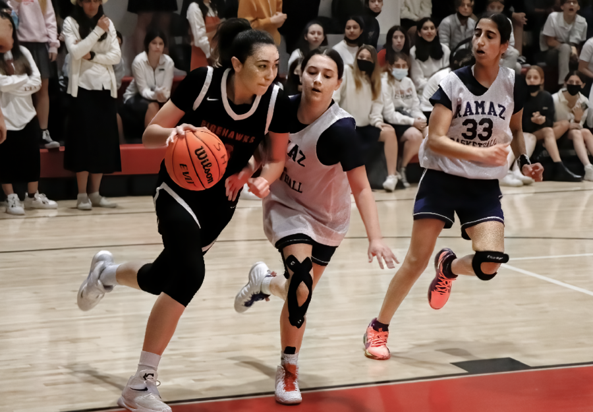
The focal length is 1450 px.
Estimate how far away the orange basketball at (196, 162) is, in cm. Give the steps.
Edge pixels: (164, 160), (228, 159)
Real size ≈ 22.5 cm
Apparent size = sqrt((228 - 164)^2 + (160 - 159)^2) = 64 px
Distance = focal length * real size / apparent size = 1450 * 22.5 / 64 = 509.8 cm
